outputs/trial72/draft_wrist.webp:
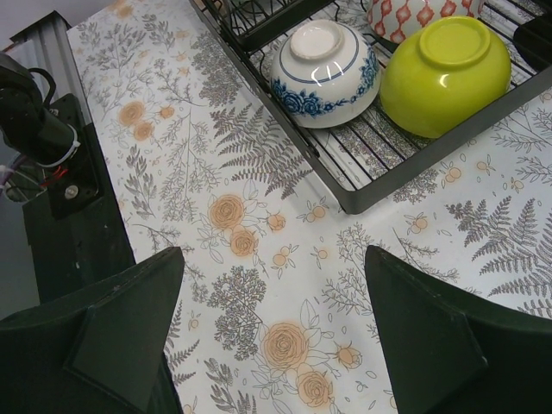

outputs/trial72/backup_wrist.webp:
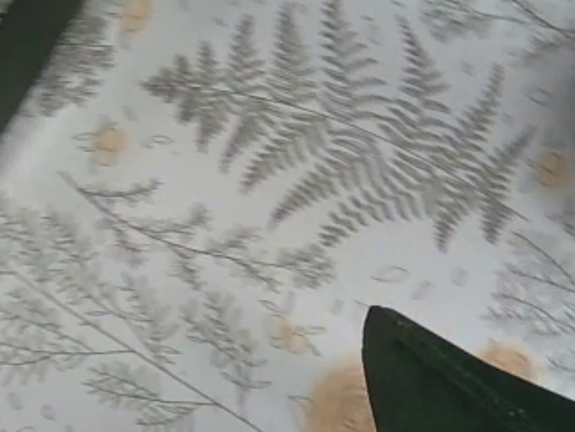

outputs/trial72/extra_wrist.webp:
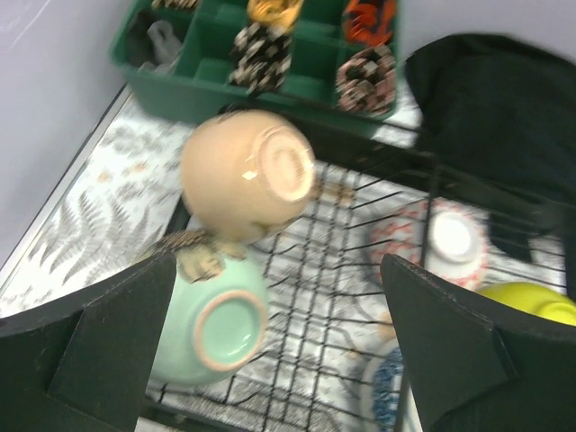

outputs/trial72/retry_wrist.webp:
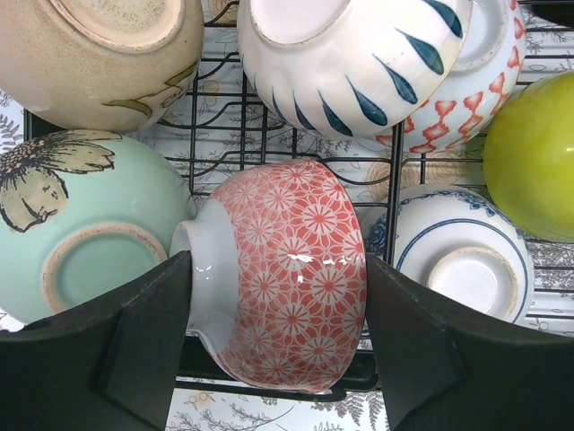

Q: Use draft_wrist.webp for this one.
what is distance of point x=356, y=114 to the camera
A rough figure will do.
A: 32 centimetres
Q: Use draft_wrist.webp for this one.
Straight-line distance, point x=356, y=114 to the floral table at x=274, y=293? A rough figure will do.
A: 19 centimetres
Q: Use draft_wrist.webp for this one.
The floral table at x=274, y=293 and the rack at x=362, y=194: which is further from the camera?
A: the floral table
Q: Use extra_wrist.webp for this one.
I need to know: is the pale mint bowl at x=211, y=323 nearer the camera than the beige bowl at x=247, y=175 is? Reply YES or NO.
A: YES
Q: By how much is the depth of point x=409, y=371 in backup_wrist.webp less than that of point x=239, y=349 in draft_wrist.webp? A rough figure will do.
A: 18 centimetres
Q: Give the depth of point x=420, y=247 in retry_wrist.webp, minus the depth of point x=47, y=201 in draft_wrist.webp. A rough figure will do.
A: -24 centimetres
